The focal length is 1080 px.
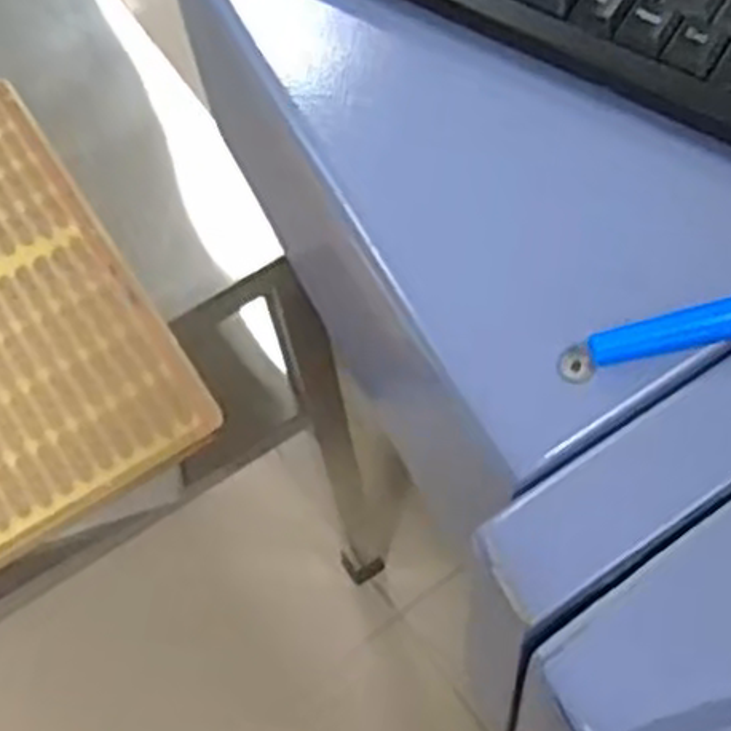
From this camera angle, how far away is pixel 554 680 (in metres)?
0.266

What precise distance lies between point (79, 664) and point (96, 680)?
2.5 centimetres

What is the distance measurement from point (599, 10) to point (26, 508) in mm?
408

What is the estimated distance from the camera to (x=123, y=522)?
0.814m

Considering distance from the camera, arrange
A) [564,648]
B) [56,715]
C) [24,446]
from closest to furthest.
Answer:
[564,648]
[24,446]
[56,715]

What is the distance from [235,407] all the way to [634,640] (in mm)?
581

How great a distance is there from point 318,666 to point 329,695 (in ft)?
0.106

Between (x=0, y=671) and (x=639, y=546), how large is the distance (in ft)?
3.441

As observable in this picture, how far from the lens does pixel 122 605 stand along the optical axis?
1.226 m

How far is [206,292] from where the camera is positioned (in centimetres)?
67.3

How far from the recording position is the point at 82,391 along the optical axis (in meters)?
0.627

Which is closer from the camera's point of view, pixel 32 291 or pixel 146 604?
pixel 32 291

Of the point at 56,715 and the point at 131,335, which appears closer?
the point at 131,335

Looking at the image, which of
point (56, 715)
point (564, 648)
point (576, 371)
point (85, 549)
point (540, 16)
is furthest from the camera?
point (56, 715)

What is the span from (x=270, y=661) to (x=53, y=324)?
682 mm

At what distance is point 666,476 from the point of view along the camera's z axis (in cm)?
28.8

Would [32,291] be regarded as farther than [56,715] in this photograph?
No

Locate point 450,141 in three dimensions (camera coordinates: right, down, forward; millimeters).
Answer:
(28, -74, 351)

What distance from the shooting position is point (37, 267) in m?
0.669

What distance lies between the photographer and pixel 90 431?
2.015 ft

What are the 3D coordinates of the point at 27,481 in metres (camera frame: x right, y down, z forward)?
(-0.178, 0.060, 0.604)

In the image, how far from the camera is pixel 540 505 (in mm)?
288

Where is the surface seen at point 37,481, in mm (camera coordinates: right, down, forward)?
(-173, 61, 604)
